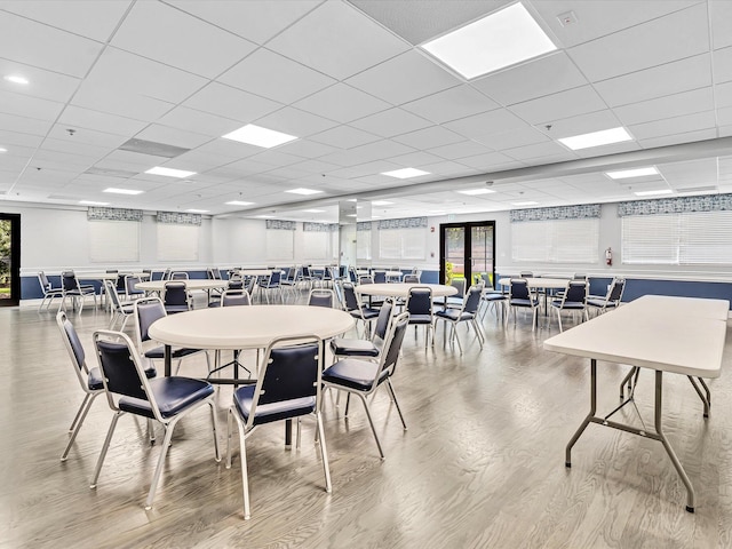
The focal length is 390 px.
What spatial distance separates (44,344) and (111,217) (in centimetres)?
672

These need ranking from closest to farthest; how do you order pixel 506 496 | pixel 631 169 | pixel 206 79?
1. pixel 506 496
2. pixel 206 79
3. pixel 631 169

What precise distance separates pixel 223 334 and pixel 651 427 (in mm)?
2975

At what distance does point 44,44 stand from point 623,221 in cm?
1064

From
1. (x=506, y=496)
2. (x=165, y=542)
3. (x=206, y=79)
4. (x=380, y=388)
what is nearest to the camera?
(x=165, y=542)

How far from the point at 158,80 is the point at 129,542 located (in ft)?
9.85

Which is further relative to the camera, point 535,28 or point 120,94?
point 120,94

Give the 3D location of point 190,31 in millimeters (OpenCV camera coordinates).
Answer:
(-1049, -1453, 2342)

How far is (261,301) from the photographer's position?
1027 centimetres

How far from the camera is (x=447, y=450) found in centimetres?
244

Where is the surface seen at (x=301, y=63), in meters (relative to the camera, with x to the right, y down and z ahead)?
(-0.45, -1.47, 2.72)

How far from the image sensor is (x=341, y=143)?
184 inches

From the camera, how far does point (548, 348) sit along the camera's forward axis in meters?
1.98

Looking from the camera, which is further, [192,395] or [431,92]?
[431,92]

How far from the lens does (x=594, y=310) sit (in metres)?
8.56

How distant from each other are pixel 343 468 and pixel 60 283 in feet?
36.9

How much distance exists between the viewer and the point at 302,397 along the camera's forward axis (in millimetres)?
1924

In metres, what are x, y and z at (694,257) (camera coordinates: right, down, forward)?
(7.12, -0.36, 8.48)

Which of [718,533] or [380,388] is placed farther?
[380,388]

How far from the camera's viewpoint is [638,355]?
1.79m

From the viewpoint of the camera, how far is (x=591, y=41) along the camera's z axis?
2.44m

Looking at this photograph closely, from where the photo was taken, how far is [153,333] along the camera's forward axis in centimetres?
227

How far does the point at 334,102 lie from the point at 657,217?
8791 mm
